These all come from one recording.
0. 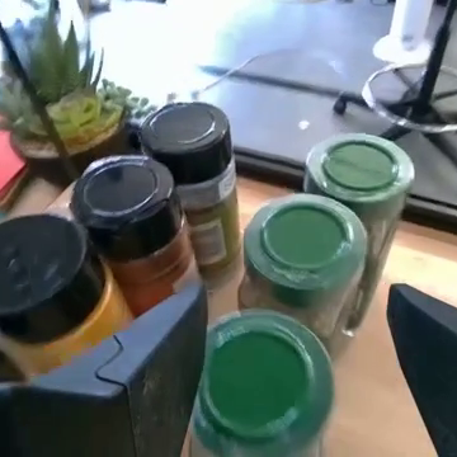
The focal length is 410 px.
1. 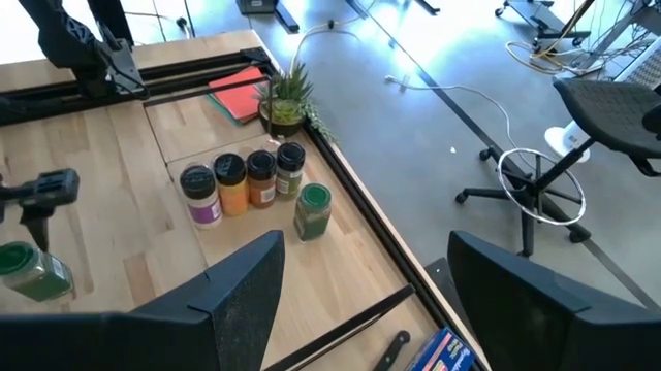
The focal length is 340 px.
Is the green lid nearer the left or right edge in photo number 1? left
